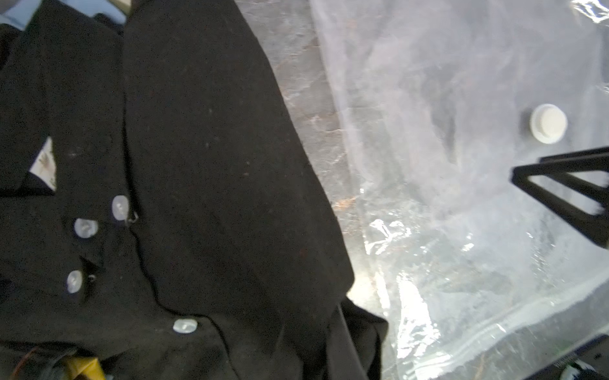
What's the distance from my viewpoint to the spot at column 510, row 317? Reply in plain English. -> The spot at column 510, row 317 sits about 0.308 m away.
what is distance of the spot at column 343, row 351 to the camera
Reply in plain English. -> Roughly 0.066 m from the viewpoint.
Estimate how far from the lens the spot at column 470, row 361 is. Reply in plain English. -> 0.295 m.
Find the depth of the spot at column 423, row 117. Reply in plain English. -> It's 0.287 m away.
